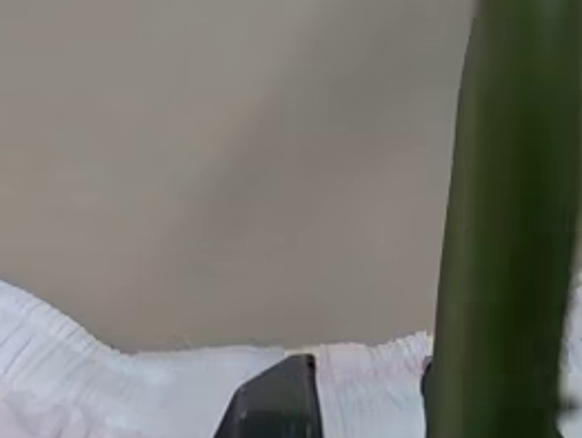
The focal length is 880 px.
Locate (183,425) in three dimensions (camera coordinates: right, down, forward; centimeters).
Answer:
(-2.8, 5.3, 21.9)

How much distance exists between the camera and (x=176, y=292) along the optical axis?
0.889 ft

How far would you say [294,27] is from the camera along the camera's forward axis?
1.209ft

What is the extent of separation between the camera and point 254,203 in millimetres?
298

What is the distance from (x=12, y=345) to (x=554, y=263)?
184 mm

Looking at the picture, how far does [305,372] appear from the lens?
91 millimetres

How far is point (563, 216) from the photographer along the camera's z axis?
0.069m

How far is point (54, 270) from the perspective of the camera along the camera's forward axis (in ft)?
0.906

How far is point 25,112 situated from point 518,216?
28.6 cm

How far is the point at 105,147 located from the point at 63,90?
3.7cm

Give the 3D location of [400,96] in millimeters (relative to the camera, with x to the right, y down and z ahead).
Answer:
(41, -45, 340)

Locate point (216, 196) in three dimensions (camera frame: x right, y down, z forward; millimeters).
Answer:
(-26, -7, 300)

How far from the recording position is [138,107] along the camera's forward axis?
33.1cm

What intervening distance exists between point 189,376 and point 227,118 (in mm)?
127

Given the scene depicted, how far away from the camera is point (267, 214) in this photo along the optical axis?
295 millimetres

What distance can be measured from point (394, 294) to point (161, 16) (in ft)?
0.548

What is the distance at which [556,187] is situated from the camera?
6.8cm
